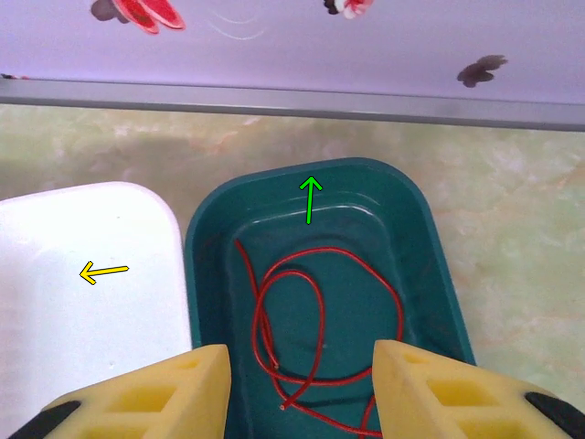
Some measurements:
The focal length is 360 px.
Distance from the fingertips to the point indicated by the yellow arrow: 26.4 centimeters.
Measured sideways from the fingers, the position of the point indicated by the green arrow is 1.0 centimeters right.
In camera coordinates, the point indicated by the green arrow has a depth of 25.7 centimeters.
